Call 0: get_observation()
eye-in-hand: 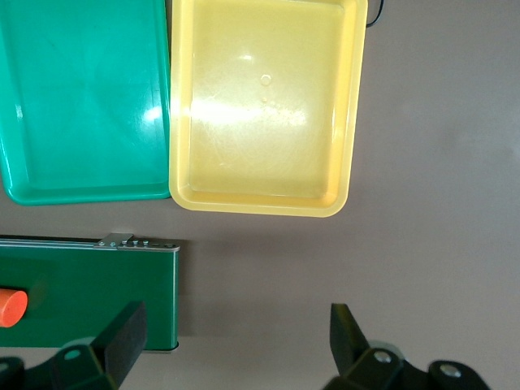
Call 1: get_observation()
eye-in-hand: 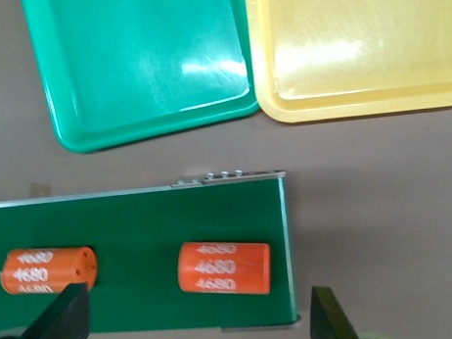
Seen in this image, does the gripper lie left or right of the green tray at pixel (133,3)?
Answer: right
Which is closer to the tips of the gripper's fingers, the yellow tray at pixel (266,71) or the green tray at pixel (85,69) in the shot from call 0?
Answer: yellow tray
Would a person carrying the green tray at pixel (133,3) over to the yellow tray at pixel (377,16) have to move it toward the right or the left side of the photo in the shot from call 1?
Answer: right
